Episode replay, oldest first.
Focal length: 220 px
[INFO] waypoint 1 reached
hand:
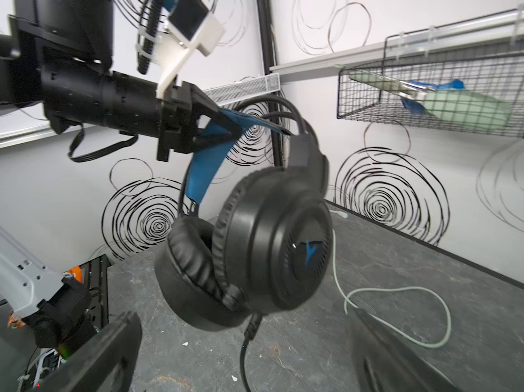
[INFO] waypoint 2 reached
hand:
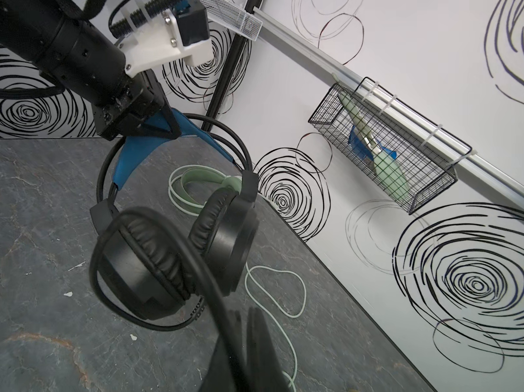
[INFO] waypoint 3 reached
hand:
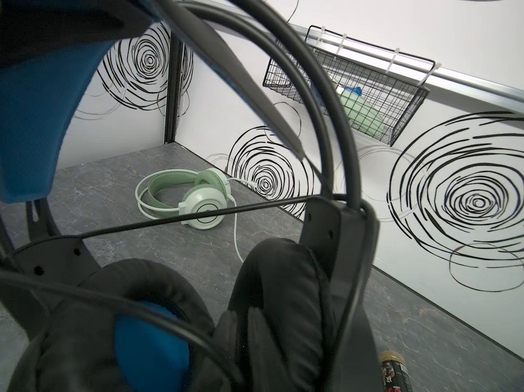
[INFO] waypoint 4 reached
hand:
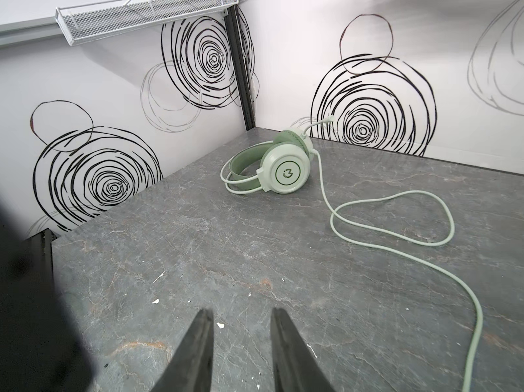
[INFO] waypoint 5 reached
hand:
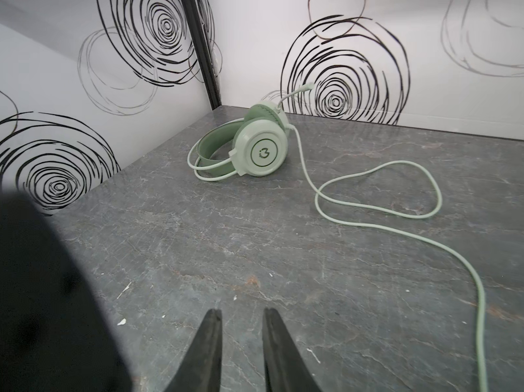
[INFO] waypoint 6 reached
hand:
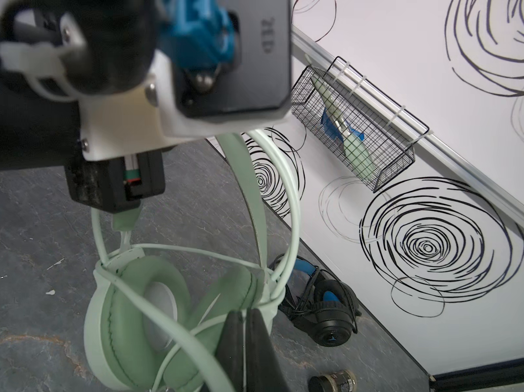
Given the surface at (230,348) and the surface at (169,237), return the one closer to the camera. Closer: the surface at (230,348)
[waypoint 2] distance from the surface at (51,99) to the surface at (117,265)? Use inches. Around 22.6 inches, point to point.
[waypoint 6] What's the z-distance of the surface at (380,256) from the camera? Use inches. 26.7 inches.
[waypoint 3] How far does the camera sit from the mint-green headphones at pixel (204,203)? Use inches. Its depth is about 18.2 inches.
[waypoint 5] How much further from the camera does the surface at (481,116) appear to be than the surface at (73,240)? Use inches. The gap is 2.4 inches.
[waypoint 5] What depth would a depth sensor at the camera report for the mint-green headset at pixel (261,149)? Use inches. 15.5 inches or so.
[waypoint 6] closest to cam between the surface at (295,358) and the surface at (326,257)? Closer: the surface at (295,358)
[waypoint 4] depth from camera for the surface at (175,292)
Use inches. Maybe 13.2 inches.
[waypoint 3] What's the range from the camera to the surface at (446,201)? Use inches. 21.2 inches or so.
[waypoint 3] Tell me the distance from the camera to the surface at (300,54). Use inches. 3.3 inches or so.
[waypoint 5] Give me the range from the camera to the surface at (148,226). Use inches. About 15.1 inches from the camera.
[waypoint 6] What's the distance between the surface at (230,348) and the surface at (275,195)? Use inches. Best guess: 28.6 inches.
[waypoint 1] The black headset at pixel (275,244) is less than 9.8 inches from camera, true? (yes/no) yes
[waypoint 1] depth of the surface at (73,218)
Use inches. It's roughly 23.5 inches from the lens.
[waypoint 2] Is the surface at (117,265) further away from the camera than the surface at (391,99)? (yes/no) no
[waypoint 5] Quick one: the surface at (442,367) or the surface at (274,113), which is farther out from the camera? The surface at (274,113) is the farther one.
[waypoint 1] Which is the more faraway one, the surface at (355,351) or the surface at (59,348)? The surface at (59,348) is deeper.
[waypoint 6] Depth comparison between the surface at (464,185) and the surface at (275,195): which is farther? The surface at (275,195) is farther.
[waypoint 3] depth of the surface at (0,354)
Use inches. It's roughly 9.4 inches from the lens.
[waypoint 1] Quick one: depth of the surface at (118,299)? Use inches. 20.5 inches, roughly.
